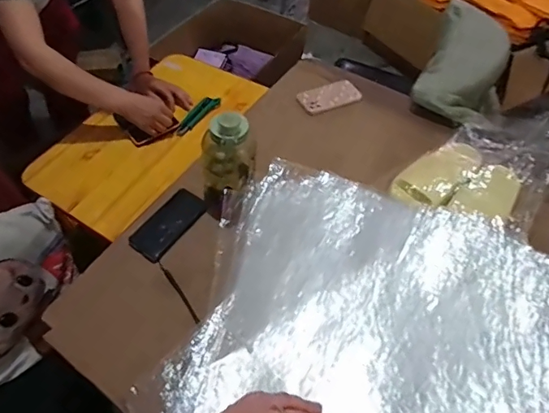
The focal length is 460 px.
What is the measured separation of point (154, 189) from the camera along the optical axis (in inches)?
40.78

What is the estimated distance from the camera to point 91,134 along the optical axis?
110.8 cm

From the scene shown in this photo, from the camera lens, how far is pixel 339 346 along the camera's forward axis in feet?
1.770

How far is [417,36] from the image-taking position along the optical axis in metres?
2.501

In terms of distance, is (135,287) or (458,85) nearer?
(135,287)

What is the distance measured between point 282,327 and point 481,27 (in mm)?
1166

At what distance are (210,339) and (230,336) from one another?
0.097 feet

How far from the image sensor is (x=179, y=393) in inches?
20.72

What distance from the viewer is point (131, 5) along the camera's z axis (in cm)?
115.7

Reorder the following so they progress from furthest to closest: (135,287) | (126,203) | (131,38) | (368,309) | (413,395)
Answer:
(131,38) → (126,203) → (135,287) → (368,309) → (413,395)

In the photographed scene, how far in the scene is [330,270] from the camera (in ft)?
1.927

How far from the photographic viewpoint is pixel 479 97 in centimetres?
126.4

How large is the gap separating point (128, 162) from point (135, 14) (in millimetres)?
437

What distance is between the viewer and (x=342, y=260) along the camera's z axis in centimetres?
59.5

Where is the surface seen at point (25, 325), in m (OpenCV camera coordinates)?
(-0.544, 0.256, 0.986)

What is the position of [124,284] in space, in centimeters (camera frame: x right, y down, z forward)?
(-28.9, 14.5, 87.6)

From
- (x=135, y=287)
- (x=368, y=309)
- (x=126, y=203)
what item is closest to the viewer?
(x=368, y=309)

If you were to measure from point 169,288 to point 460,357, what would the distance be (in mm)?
540

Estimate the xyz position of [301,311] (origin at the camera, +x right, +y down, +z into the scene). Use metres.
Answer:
(0.028, 0.117, 0.554)

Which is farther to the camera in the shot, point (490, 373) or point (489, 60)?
point (489, 60)

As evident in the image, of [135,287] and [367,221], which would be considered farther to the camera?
[135,287]

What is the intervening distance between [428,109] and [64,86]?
92.2cm

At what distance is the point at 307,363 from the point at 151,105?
0.758m
